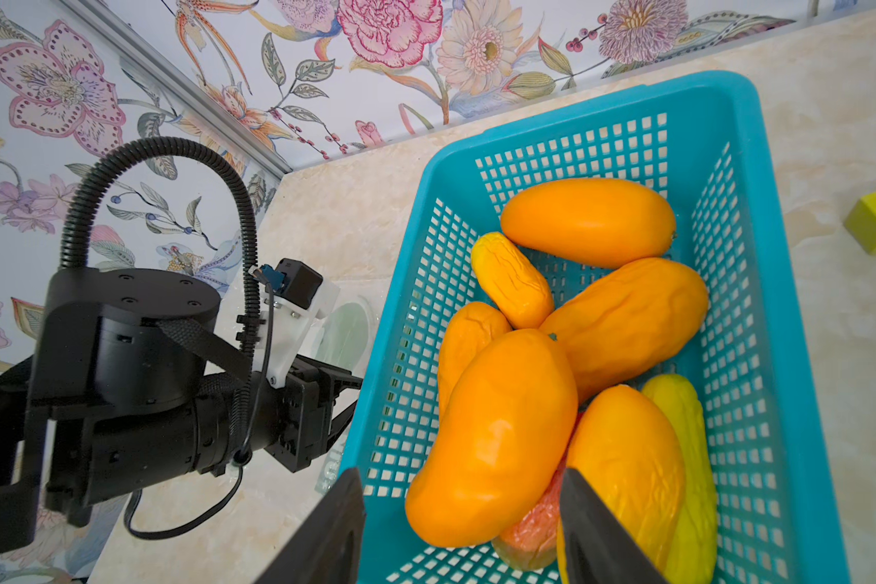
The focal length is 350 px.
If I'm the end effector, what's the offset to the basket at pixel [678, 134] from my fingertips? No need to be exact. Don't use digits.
right seventeen centimetres; up seven centimetres; forward twenty-four centimetres

